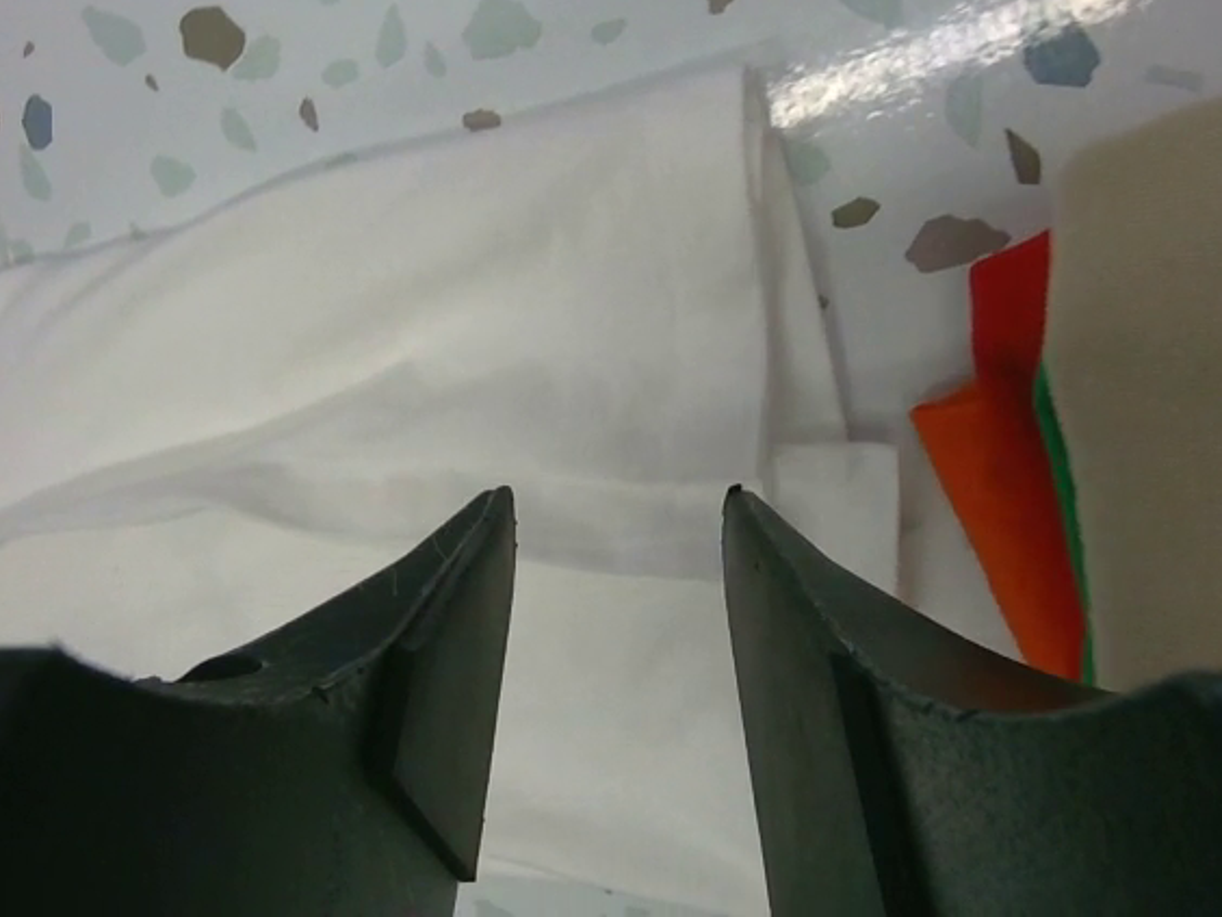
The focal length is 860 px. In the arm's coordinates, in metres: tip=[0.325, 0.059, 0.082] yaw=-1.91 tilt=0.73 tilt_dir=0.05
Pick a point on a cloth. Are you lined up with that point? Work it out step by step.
Cloth: pixel (180, 434)
Going straight down, the gripper lands at: (707, 426)
Gap right in the picture ≈ -0.169 m
Gap up in the picture ≈ -0.015 m
Picture right, in the arm's axes = (cos(yaw), sin(yaw)) = (cos(-1.91), sin(-1.91)) = (-0.333, -0.943)
Picture up, in the arm's axes = (-sin(yaw), cos(yaw)) = (0.943, -0.333)
Move = gap right × picture right + gap up × picture up = -0.169 × (-0.333, -0.943) + (-0.015) × (0.943, -0.333) = (0.042, 0.164) m
Target = tip + move = (0.325, 0.059) + (0.042, 0.164) = (0.367, 0.223) m
Distance to move = √(0.042² + 0.164²) = 0.169 m
Lined up (within 0.02 m)? 0.169 ≥ 0.02, so no
